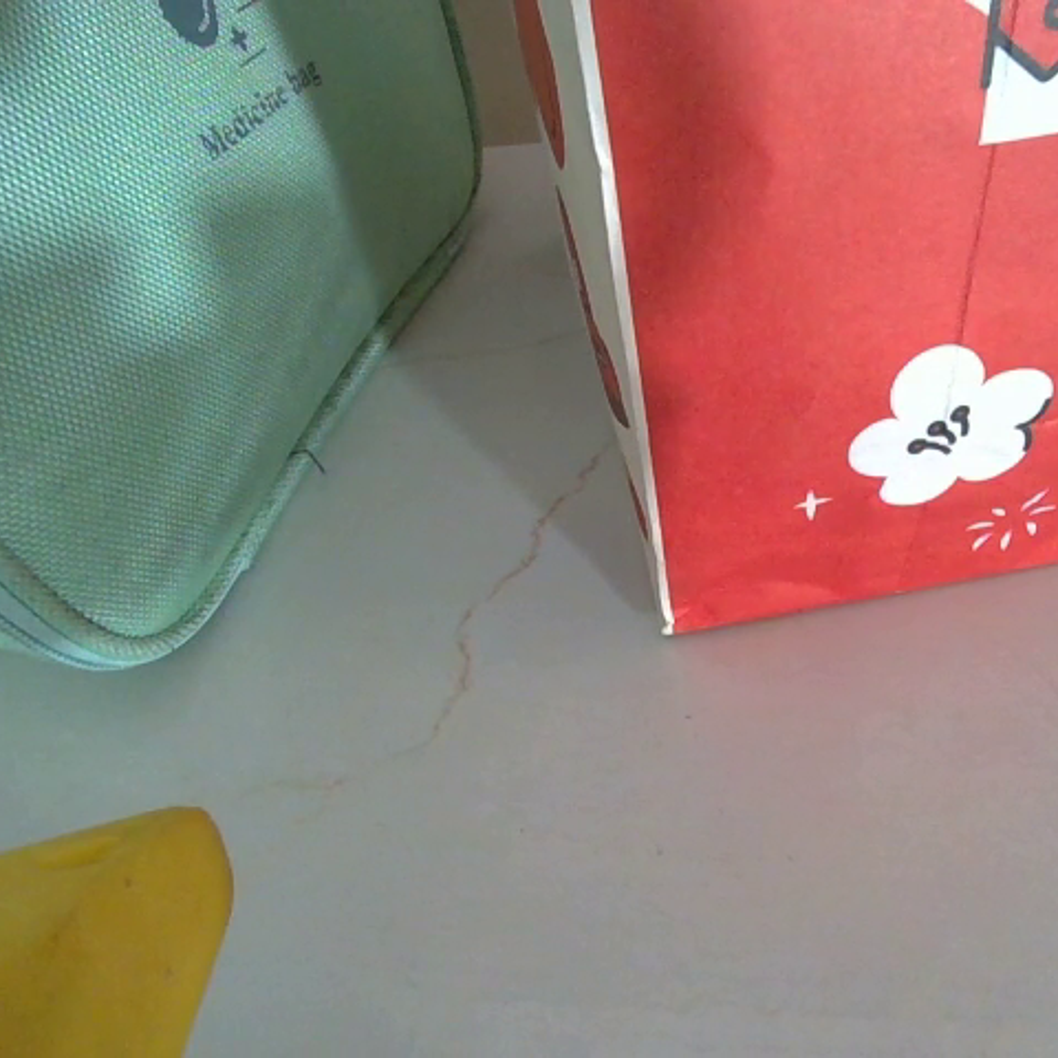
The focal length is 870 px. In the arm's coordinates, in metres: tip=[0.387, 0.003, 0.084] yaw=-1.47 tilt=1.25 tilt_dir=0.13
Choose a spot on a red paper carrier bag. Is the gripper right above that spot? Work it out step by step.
Red paper carrier bag: at (882, 289)
Where the gripper would land: (695, 1044)
Error right in the image ≈ 0.038 m
Error up in the image ≈ 0.080 m
Image right, in the arm's axes = (cos(yaw), sin(yaw)) = (cos(-1.47), sin(-1.47)) = (0.101, -0.995)
Image up, in the arm's axes = (-sin(yaw), cos(yaw)) = (0.995, 0.101)
Move = error right × image right + error up × image up = 0.038 × (0.101, -0.995) + 0.080 × (0.995, 0.101) = (0.083, -0.030) m
Target = tip + move = (0.387, 0.003) + (0.083, -0.030) = (0.470, -0.027) m
Distance to move = √(0.083² + (-0.030)²) = 0.088 m
Lined up (within 0.02 m)? 0.088 ≥ 0.02, so no
